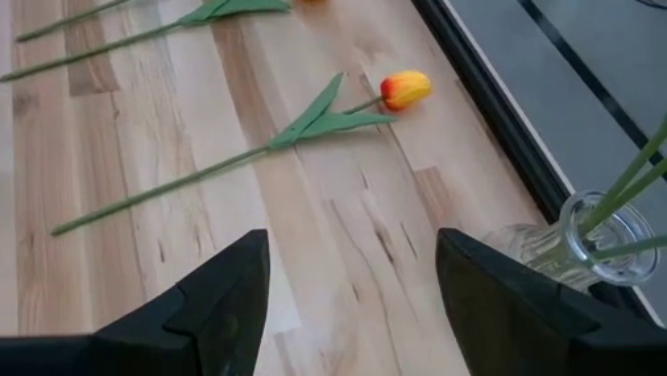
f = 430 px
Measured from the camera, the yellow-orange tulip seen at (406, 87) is 15 in away.
